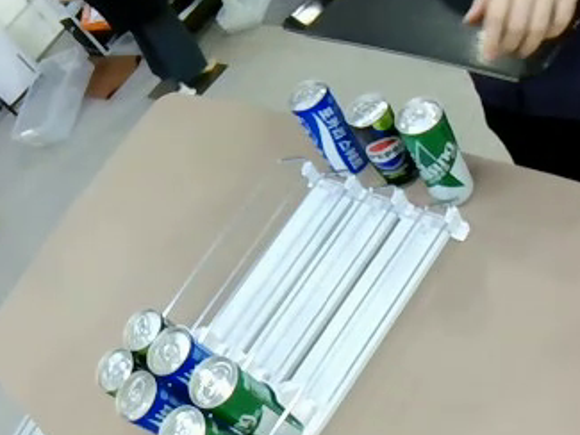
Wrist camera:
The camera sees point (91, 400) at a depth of 83.6 cm.
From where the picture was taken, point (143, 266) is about 94.3 cm away.
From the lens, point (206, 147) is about 103.9 cm away.
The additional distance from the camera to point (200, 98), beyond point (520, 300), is 51.6 cm.
